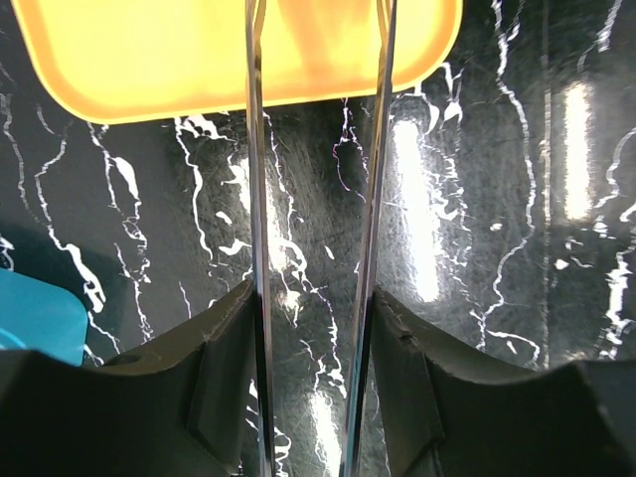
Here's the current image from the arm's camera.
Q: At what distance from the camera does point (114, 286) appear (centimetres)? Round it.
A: 27 cm
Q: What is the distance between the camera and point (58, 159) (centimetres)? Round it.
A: 24 cm
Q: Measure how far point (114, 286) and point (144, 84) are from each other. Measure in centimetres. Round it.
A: 14 cm
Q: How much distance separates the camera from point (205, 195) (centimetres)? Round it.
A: 24 cm
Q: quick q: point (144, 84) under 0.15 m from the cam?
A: no
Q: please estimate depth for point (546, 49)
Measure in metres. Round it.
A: 0.20 m
